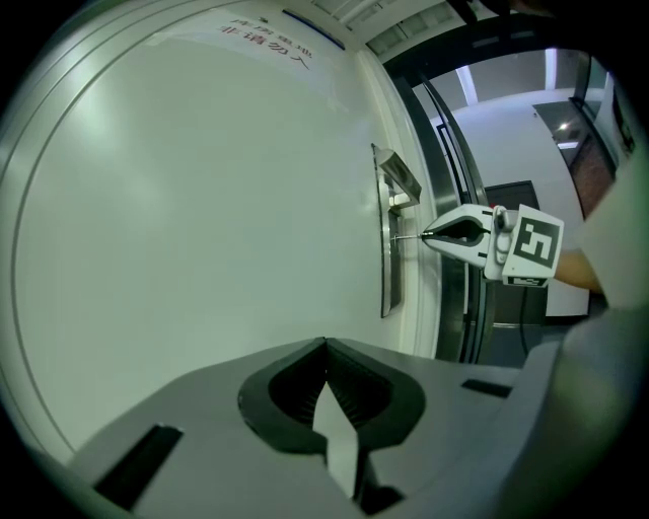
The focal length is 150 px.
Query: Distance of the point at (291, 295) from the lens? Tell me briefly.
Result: Around 14.0 cm.
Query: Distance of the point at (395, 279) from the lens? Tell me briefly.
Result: Around 25.8 cm.
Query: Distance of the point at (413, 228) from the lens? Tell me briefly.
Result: Around 29.8 cm.
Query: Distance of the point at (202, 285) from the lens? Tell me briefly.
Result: Around 9.3 cm.
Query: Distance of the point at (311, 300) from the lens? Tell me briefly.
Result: Around 15.4 cm.
